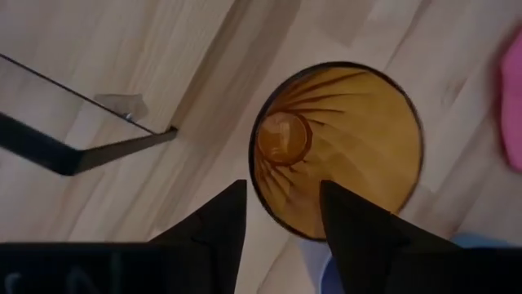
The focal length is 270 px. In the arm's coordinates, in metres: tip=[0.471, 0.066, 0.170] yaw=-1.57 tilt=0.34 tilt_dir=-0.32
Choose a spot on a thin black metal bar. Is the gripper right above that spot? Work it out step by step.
Thin black metal bar: at (68, 160)
Going straight down, the gripper lands at: (254, 163)
Gap right in the picture: about -0.082 m
Gap up in the picture: about 0.016 m
Picture right, in the arm's axes = (cos(yaw), sin(yaw)) = (cos(-1.57), sin(-1.57)) = (0.001, -1.000)
Picture up, in the arm's axes = (-sin(yaw), cos(yaw)) = (1.000, 0.001)
Move = gap right * picture right + gap up * picture up = -0.082 * (0.001, -1.000) + 0.016 * (1.000, 0.001) = (0.016, 0.082) m
New position = tip + move = (0.471, 0.066) + (0.016, 0.082) = (0.487, 0.148) m
Distance to move = sqrt(0.016^2 + 0.082^2) = 0.084 m
Lined up (within 0.02 m)? 0.084 >= 0.02, so no
